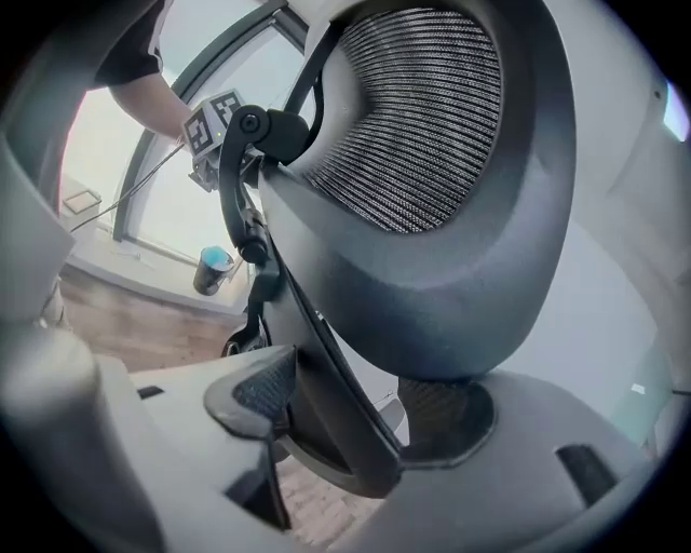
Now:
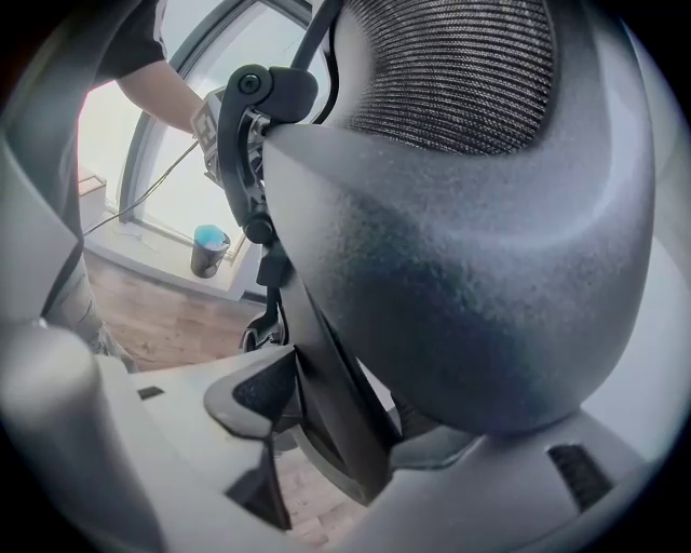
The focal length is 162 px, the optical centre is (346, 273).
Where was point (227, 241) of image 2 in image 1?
[231, 261]
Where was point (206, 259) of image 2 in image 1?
[212, 278]
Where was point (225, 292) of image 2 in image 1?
[228, 308]
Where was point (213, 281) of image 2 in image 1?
[215, 298]
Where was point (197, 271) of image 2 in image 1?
[200, 289]
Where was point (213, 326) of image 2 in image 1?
[222, 342]
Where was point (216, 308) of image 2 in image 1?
[220, 324]
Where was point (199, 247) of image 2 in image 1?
[206, 268]
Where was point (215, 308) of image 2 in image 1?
[220, 324]
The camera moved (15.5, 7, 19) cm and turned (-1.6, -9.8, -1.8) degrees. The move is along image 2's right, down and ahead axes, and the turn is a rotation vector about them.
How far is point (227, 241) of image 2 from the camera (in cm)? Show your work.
Match in image 1: (231, 261)
Lens distortion: too large to triangulate
Depth by eye ≈ 89.8 cm
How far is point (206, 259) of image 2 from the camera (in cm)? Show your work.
Match in image 1: (212, 278)
Lens distortion: too large to triangulate
Depth by eye ≈ 81.4 cm
